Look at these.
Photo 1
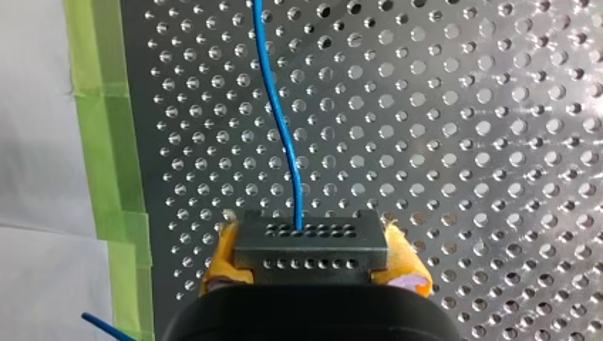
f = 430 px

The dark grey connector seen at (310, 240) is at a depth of 12 cm.
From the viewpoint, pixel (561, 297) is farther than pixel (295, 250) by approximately 17 cm.
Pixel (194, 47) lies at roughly 31 cm from the camera.
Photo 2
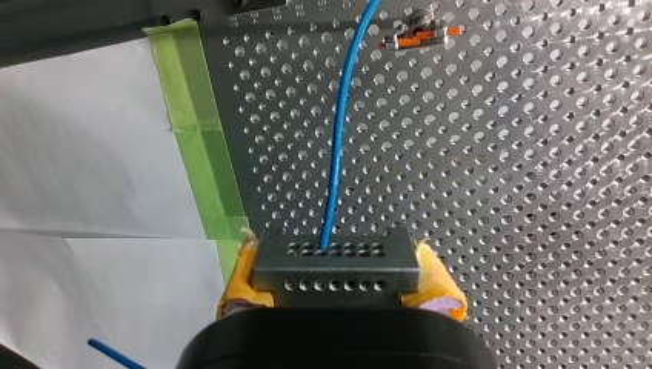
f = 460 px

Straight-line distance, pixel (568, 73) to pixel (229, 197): 32 cm.
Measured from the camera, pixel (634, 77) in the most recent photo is 36 cm away.
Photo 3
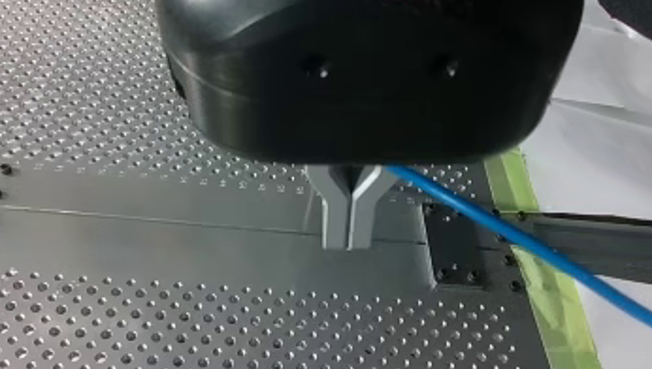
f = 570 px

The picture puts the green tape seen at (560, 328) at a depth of 54 cm.
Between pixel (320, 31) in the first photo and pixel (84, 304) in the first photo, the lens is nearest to pixel (320, 31) in the first photo.
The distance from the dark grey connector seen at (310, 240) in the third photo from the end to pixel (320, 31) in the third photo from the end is 21 cm.
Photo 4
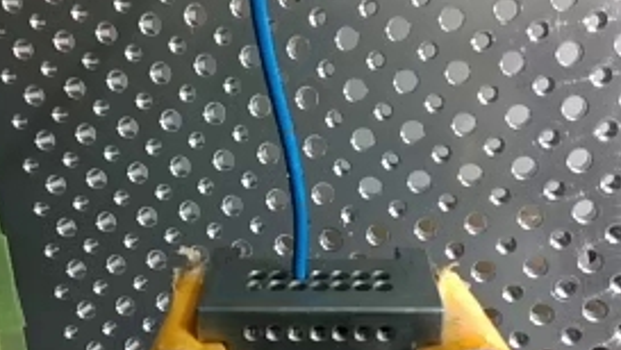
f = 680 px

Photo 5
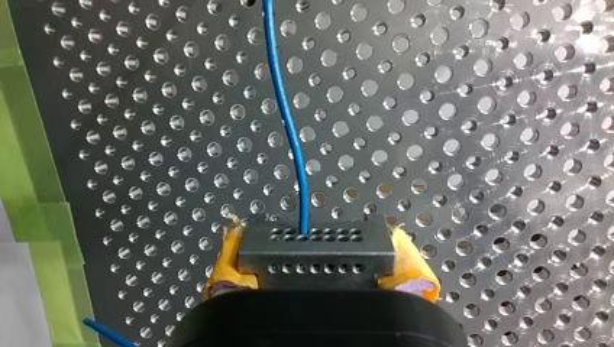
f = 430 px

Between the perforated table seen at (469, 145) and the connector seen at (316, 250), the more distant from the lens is the perforated table.
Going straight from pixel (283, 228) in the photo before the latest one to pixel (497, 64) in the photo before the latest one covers 11 cm.
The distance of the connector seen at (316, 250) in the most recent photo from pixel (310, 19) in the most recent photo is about 17 cm.
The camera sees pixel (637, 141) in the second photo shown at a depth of 38 cm.
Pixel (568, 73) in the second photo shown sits 37 cm from the camera.
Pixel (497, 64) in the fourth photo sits 26 cm from the camera.
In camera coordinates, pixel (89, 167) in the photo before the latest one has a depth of 30 cm.
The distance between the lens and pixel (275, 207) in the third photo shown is 58 cm.
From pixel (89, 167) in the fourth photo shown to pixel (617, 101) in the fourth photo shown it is 22 cm.
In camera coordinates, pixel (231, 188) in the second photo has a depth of 47 cm.
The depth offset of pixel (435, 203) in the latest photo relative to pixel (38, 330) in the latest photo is -8 cm.
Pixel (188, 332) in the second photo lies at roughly 57 cm from the camera.
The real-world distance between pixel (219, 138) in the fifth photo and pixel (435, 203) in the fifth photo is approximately 14 cm.
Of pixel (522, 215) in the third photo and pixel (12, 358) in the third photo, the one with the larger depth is pixel (522, 215) in the third photo.
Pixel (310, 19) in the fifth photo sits 24 cm from the camera.
